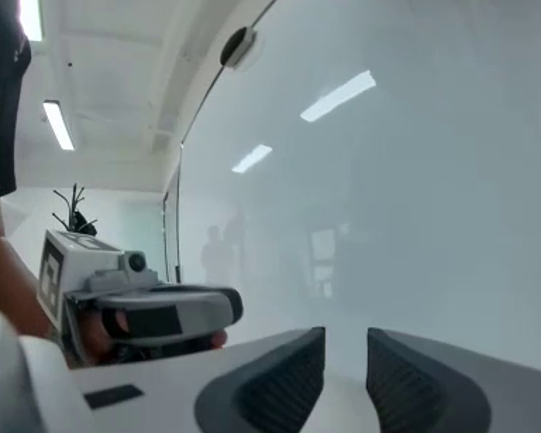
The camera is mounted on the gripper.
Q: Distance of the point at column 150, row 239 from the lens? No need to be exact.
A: 4.01 m
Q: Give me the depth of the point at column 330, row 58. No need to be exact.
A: 0.22 m
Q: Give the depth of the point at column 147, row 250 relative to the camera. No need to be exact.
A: 3.89 m
